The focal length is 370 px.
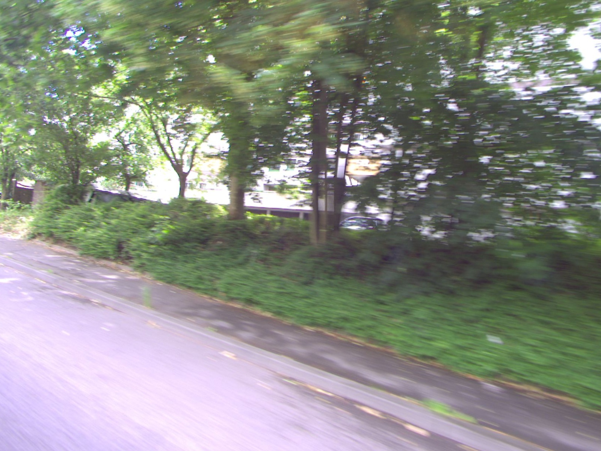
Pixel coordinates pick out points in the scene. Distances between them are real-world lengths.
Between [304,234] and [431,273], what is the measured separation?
379 centimetres

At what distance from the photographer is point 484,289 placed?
667 cm

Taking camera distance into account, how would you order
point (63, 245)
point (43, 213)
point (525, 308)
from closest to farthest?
1. point (525, 308)
2. point (63, 245)
3. point (43, 213)

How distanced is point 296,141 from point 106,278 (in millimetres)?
4724

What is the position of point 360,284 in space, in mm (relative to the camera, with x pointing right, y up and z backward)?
(1150, -1080, -7011)

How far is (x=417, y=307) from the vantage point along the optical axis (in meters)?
5.69

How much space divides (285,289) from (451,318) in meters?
2.81

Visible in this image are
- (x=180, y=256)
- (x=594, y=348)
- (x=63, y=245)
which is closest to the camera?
(x=594, y=348)

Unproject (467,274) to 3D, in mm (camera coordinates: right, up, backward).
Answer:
(2827, -804, -6104)

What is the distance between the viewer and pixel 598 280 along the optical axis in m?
5.89

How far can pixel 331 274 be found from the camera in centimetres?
734

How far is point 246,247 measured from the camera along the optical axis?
924cm

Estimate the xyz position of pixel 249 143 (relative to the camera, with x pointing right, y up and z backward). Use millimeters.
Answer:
(-1287, 2005, -9576)

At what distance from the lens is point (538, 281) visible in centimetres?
605

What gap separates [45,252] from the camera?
1036cm

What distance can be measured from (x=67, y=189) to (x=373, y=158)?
10.2m

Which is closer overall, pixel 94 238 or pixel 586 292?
pixel 586 292

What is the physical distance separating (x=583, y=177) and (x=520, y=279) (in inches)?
95.1

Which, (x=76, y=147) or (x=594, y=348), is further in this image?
(x=76, y=147)

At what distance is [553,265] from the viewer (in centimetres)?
599

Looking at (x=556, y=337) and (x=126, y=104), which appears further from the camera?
(x=126, y=104)

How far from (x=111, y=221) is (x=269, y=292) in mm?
6110

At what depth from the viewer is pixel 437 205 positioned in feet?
18.0
